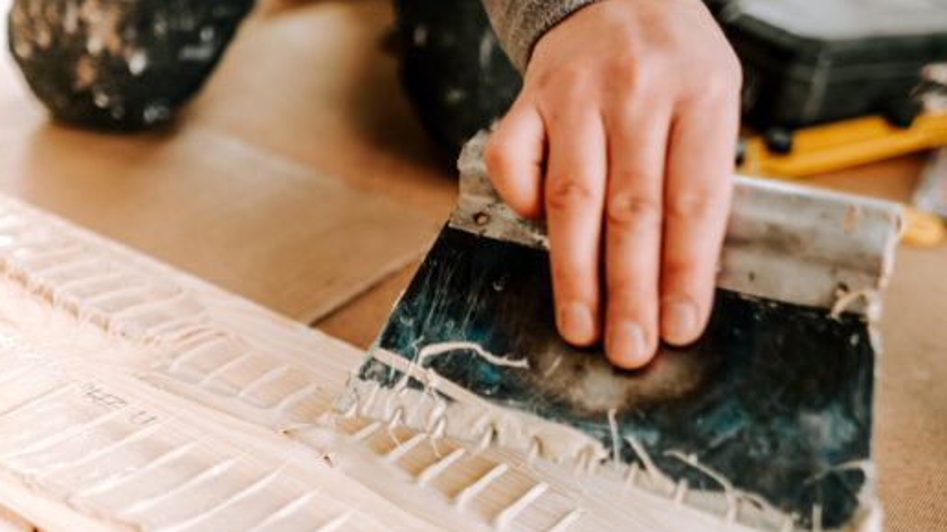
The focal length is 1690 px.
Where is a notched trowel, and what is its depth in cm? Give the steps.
Position in the image: (679, 406)
Edge pixels: (382, 334), (872, 384)
Span in the image = sqrt((872 - 382)^2 + (384 - 334)^2) = 493 px
Physical span ≈ 19.2 cm
Distance from the camera = focal length * physical span / span in the image = 1690 * 19.2 / 493 = 65.8 cm
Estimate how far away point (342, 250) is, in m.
0.97
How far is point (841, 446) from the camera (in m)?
0.64
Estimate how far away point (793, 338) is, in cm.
66.0
